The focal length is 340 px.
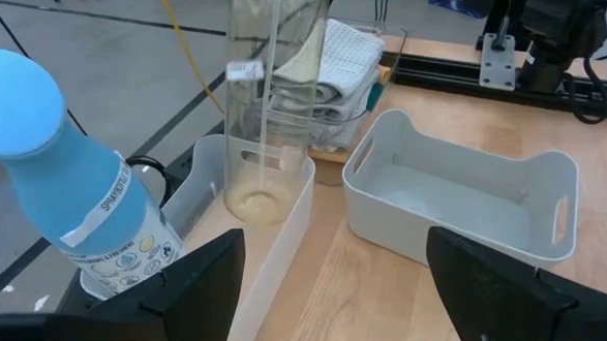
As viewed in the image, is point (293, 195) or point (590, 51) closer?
point (293, 195)

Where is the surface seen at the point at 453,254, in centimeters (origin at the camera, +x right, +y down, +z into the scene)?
(4.1, 2.3, 9.0)

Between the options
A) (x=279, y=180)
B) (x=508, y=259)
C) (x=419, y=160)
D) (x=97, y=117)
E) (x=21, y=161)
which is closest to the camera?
(x=508, y=259)

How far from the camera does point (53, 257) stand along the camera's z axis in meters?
1.330

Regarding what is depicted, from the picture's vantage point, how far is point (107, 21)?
3.096 meters

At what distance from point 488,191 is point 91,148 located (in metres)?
0.397

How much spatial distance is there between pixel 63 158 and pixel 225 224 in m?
0.232

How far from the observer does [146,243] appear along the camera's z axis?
20.9 cm

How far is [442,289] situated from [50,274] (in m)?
1.608

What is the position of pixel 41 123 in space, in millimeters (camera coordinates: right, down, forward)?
(-112, -20, 143)

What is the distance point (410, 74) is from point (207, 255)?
0.545 meters

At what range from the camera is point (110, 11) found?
128.77 inches

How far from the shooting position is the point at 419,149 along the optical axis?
40.3cm

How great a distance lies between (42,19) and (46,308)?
10.550 ft

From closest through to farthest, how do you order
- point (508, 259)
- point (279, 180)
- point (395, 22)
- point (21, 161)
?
1. point (508, 259)
2. point (21, 161)
3. point (279, 180)
4. point (395, 22)

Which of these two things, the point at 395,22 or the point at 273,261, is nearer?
the point at 273,261

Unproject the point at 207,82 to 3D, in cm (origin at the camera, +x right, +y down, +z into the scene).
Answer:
(-63.7, -58.5, 223.1)

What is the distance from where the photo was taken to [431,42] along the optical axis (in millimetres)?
661

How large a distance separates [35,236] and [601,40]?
73.75 inches

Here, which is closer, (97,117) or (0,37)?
(97,117)

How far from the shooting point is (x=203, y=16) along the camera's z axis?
3048 mm

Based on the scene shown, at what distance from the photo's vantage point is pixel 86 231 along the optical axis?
0.574 feet

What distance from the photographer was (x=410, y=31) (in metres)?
2.616
